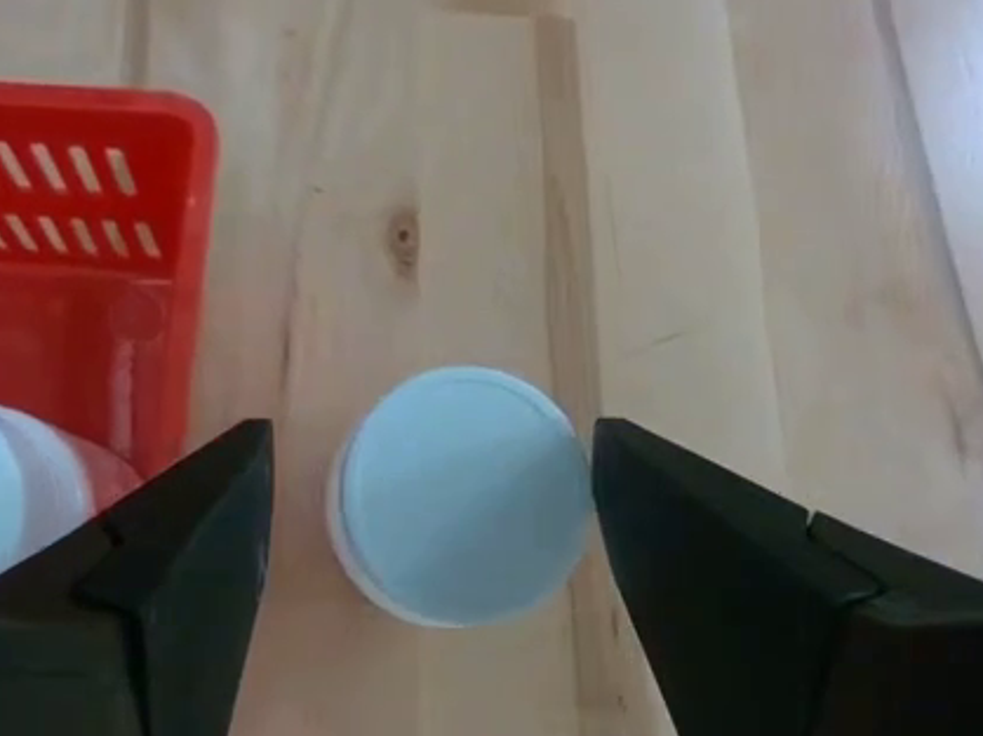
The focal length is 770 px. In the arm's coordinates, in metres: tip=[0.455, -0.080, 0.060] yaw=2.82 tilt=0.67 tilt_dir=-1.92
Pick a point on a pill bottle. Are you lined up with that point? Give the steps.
Pill bottle: pixel (459, 494)
Where the gripper would land, going straight down: (452, 457)
Gap right in the image: about 0.001 m
Gap up in the image: about -0.006 m
Image right, in the arm's axes = (cos(yaw), sin(yaw)) = (cos(2.82), sin(2.82)) = (-0.949, 0.316)
Image up, in the arm's axes = (-sin(yaw), cos(yaw)) = (-0.316, -0.949)
Move = gap right * image right + gap up * image up = 0.001 * (-0.949, 0.316) + (-0.006) * (-0.316, -0.949) = (0.001, 0.006) m
Goal = tip + move = (0.455, -0.080) + (0.001, 0.006) = (0.456, -0.074) m
Length of the move = sqrt(0.001^2 + 0.006^2) = 0.006 m
Lined up (within 0.02 m)? 0.006 < 0.02, so yes
